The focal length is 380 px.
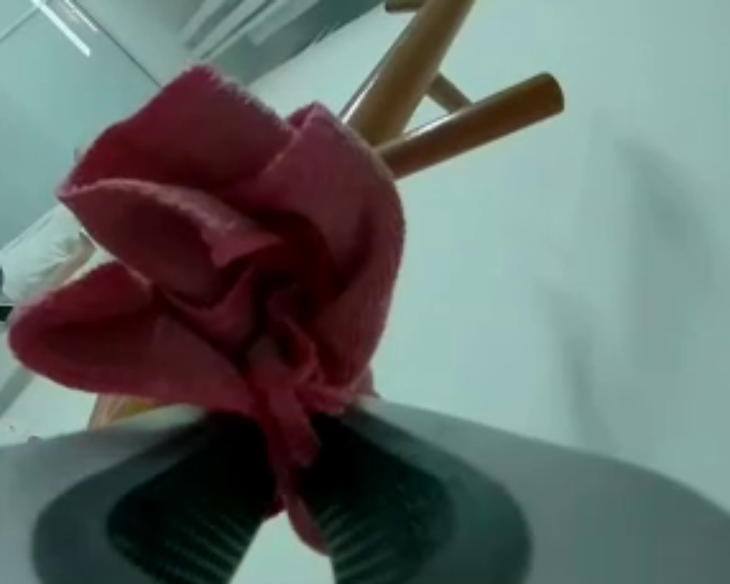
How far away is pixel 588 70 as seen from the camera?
483 millimetres

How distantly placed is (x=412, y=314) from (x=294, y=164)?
358 mm

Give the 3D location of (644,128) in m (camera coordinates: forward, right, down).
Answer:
(0.379, 0.326, -0.166)

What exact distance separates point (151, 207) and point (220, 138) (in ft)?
0.075

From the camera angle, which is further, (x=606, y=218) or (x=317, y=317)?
(x=606, y=218)

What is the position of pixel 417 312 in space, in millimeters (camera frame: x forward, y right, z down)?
(429, 57, 23)

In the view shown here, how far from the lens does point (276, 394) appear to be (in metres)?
0.096

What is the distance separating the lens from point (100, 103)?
1725 millimetres

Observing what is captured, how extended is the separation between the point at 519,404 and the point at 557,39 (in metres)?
0.613

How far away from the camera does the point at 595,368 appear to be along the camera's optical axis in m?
0.294

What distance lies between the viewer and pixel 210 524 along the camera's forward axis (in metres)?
0.083

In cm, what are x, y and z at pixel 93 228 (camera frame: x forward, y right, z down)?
(7.3, -6.1, -1.2)

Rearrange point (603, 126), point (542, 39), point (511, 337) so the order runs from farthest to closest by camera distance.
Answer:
point (542, 39), point (603, 126), point (511, 337)

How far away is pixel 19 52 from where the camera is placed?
4.302 feet

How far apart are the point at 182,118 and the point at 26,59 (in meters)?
2.506

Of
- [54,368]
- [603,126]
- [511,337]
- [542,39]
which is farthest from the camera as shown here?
[542,39]

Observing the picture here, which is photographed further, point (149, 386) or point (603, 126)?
point (603, 126)

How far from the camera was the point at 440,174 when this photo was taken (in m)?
0.551

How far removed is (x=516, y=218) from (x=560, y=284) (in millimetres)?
105

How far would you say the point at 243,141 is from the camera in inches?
3.21

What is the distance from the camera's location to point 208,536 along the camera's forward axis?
0.269 ft

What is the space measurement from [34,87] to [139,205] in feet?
8.123

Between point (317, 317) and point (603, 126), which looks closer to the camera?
point (317, 317)
